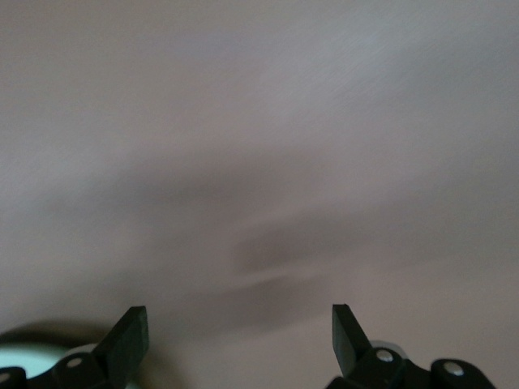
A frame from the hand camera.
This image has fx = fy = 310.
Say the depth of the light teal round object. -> The light teal round object sits about 8 inches away.
